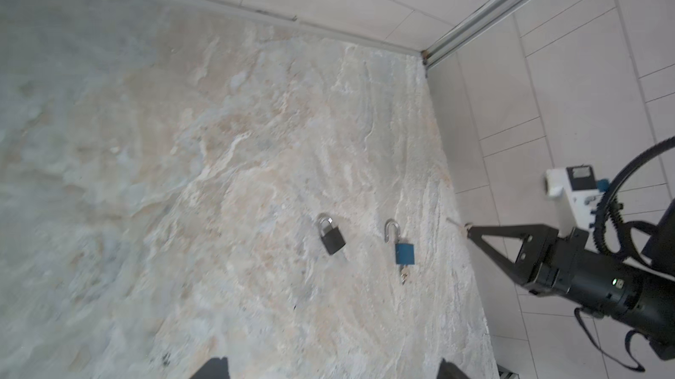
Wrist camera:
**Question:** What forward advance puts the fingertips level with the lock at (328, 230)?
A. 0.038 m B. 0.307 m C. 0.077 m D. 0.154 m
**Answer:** B

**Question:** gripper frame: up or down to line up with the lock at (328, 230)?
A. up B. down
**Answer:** B

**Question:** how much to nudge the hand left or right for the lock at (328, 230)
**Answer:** 0.002 m to the left

